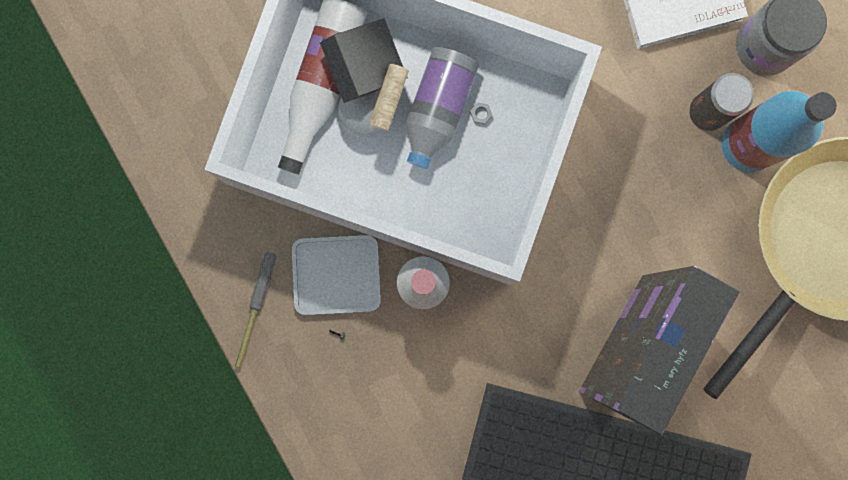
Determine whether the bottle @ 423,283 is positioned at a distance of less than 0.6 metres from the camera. No
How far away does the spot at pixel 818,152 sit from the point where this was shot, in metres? 1.61 metres
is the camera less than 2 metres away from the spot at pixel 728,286 Yes
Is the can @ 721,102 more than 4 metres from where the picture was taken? No
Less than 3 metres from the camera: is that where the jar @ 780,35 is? Yes
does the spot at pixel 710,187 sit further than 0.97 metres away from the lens Yes
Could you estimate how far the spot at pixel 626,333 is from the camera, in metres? 1.50 metres
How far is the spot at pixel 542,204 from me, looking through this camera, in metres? 1.46 metres
